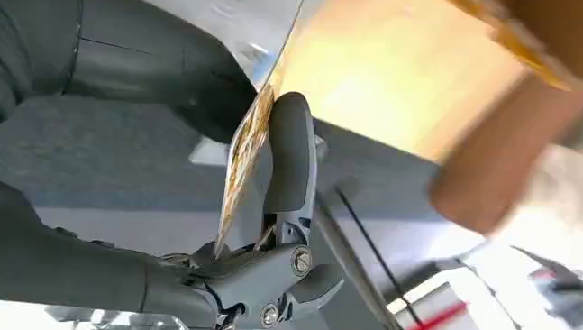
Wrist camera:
Estimate the real-world distance between the point at (502, 104) and the point at (317, 106). In mm, please. Roughly is fine. Just the number.
296
distance from the point at (5, 175) to the point at (506, 105)? In mm, please. Roughly is fine. Just the number.
1347
I want to know how far the point at (114, 106) is from the camera. In mm, please. Roughly is fine. Just the number.
1174
The point at (488, 169) is how far from the point at (114, 106)? In mm, please. Roughly is fine. Just the number.
1045
Work out how far the point at (506, 105) is from the camera's viewpoint. In mm, please. Roughly is fine. Just the number.
513
Which lies at a shorter distance from the camera: the point at (317, 106) or the point at (566, 200)?
point at (317, 106)
From the camera, how far is the point at (502, 104)? In mm, please. Roughly is fine. Just the number.
514
From the camera's point of view, which is nearer: the point at (5, 175) or the point at (488, 169)?
point at (488, 169)
